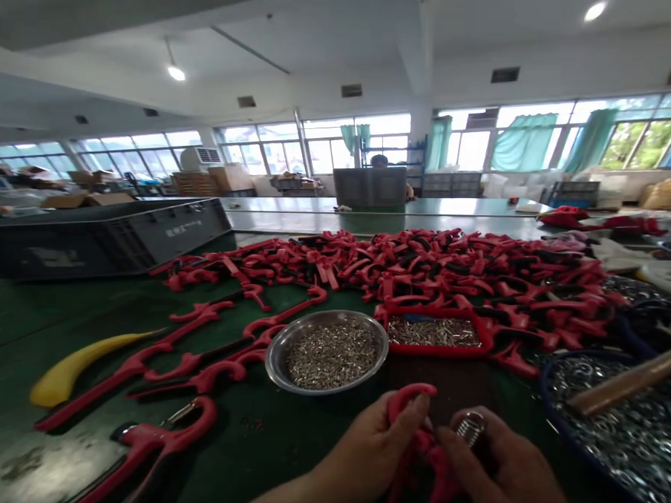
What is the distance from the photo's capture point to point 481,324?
0.377 meters

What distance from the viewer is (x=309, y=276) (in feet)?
2.207

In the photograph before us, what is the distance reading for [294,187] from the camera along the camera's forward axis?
22.593ft

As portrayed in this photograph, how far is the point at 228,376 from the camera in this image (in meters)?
0.387

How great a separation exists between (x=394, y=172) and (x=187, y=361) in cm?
189.0

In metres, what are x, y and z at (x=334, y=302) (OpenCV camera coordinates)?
(0.003, 0.168, 0.575)

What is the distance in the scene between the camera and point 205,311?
568mm

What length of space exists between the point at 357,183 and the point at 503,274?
5.500 feet

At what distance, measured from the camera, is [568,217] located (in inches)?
40.77

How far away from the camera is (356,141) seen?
5.490 metres

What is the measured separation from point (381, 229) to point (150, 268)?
116.5cm

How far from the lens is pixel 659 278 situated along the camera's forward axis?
425 mm

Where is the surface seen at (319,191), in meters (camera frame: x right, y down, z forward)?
(-0.347, -1.995, 6.019)

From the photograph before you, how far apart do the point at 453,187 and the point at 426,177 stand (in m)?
0.787

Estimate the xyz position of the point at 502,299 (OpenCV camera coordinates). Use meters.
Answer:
(0.375, 0.143, 0.455)

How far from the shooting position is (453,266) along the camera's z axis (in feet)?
1.662
